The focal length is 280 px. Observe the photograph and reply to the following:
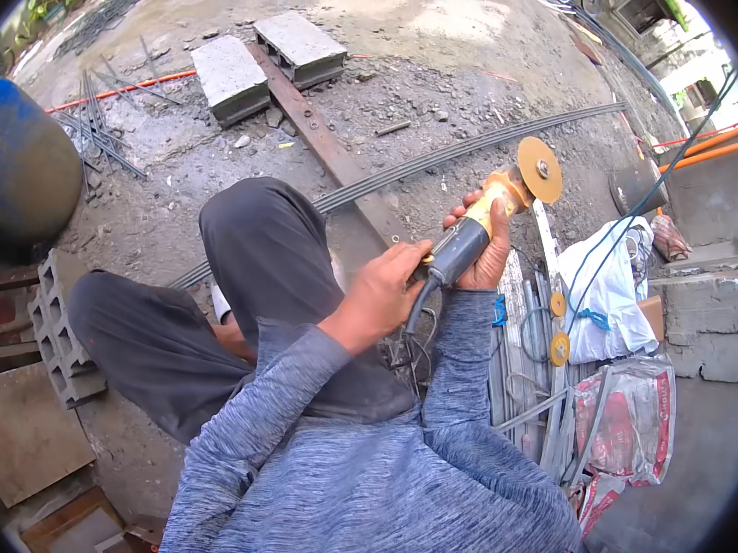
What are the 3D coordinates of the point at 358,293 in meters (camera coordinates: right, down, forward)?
(-0.011, 0.019, 0.309)

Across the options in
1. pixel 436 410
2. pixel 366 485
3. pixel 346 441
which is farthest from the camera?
pixel 436 410

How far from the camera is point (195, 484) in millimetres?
187

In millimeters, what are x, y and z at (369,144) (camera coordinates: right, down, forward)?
(7, -428, 847)

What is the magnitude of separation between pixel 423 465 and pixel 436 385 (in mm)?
159

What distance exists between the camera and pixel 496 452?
0.28 metres

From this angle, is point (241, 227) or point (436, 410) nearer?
point (241, 227)

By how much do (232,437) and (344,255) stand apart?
1.917 feet

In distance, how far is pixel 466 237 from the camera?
0.34m

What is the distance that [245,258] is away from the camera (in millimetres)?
285

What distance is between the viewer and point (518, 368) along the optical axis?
0.76m

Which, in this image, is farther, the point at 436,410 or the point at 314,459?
the point at 436,410

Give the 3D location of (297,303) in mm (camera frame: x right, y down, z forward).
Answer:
(-81, 31, 315)

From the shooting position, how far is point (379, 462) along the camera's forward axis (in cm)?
25.6

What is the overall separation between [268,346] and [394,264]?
191 millimetres

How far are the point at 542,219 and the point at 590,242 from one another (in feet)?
0.68

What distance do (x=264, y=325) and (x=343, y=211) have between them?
1.766 feet

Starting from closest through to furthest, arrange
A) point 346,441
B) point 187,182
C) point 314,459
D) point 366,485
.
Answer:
point 366,485
point 314,459
point 346,441
point 187,182

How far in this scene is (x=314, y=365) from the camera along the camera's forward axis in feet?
0.94

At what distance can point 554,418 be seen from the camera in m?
0.65

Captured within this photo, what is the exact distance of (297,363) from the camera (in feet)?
0.96

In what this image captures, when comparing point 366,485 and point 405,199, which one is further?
point 405,199

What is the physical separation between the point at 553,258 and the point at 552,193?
54.9 centimetres
